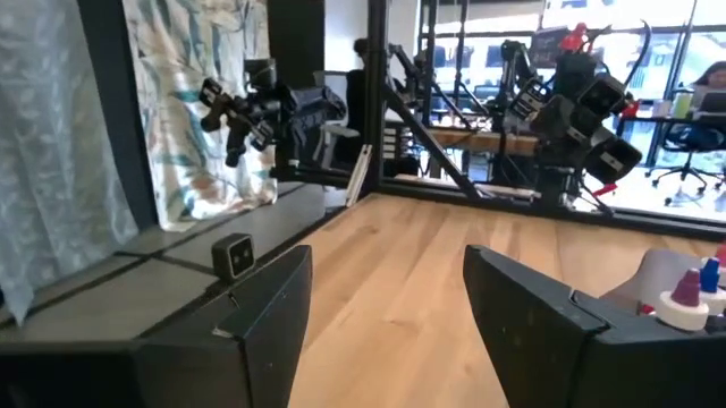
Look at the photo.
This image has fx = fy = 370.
Out of the surface at (590,54) and the surface at (247,382), which is closer in? Answer: surface at (247,382)
How far away does the surface at (585,364) sit from the point where this was shot (centimeters)? Digits only. Answer: 6.2
depth of the surface at (582,113)
Give it in centimeters. Digits only. Answer: 52.7
Let me know the depth of the surface at (393,336). Give it in centimeters. Digits only. Answer: 37.2
Compare the depth of the surface at (686,84) and the surface at (26,248). Which is farther? Answer: surface at (686,84)
